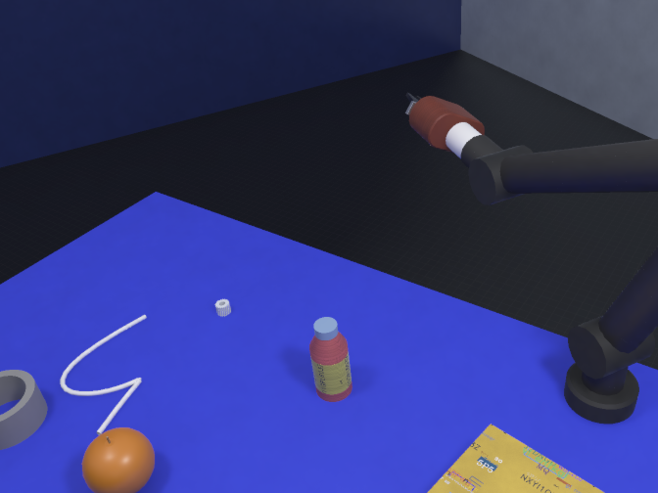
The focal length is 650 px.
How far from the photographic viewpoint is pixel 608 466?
74.4 centimetres

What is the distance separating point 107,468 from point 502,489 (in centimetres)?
43.7

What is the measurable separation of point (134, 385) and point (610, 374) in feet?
2.067

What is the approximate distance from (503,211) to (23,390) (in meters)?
2.285

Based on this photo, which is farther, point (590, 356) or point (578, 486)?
point (590, 356)

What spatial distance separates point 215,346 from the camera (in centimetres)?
98.1

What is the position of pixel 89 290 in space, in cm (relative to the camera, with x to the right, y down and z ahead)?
(-41.1, 7.5, 113.1)

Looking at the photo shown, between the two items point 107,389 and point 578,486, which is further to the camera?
point 107,389

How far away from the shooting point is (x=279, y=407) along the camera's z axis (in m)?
0.871

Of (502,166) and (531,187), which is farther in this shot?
(502,166)

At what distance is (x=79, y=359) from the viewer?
38.71 inches

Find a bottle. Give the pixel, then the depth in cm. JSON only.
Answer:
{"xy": [330, 361], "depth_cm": 82.4}

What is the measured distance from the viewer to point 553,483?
0.671m

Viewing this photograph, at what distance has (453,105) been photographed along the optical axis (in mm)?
992

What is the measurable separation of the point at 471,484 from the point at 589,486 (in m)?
0.121

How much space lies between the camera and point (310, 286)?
107.7 centimetres

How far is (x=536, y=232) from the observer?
2684mm

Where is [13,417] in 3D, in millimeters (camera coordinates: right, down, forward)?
(-405, 220, 848)
